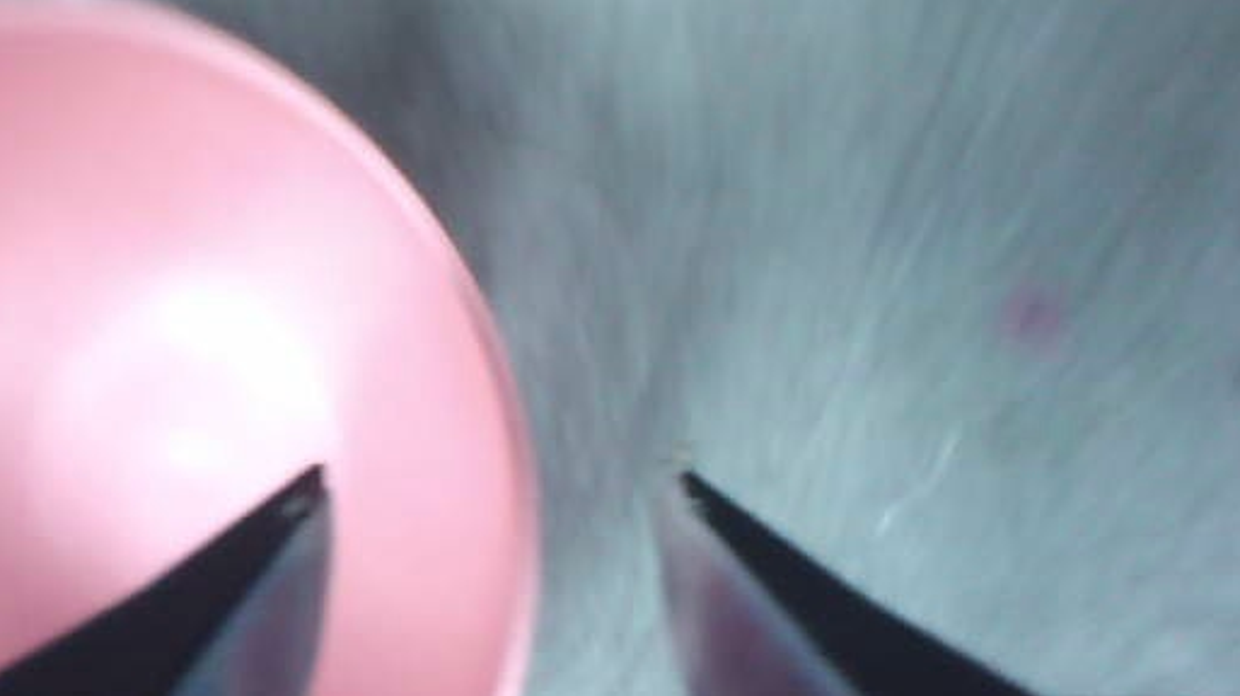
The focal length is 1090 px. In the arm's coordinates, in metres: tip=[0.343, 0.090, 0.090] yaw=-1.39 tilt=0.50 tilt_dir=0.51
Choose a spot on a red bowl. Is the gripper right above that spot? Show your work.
Red bowl: at (61, 274)
Going straight down, the gripper lands at: (525, 477)
Error right in the image ≈ -0.096 m
Error up in the image ≈ 0.035 m
Image right, in the arm's axes = (cos(yaw), sin(yaw)) = (cos(-1.39), sin(-1.39)) = (0.180, -0.984)
Image up, in the arm's axes = (-sin(yaw), cos(yaw)) = (0.984, 0.180)
Move = error right × image right + error up × image up = -0.096 × (0.180, -0.984) + 0.035 × (0.984, 0.180) = (0.017, 0.101) m
New position = tip + move = (0.343, 0.090) + (0.017, 0.101) = (0.360, 0.191) m
Distance to move = √(0.017² + 0.101²) = 0.102 m
Lined up (within 0.02 m)? 0.102 ≥ 0.02, so no
